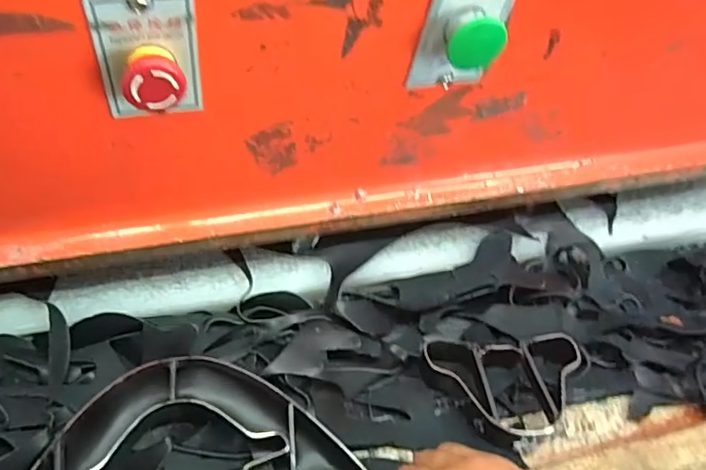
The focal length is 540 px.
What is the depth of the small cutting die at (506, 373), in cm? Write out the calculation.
Edge pixels: (425, 365), (584, 357)
Physical size ≈ 13.6 cm
Size in pixels = √((584 − 425)² + (365 − 357)²) = 159 px
Distance from the camera = focal length × physical size / size in pixels = 540 × 13.6 / 159 = 46.2 cm
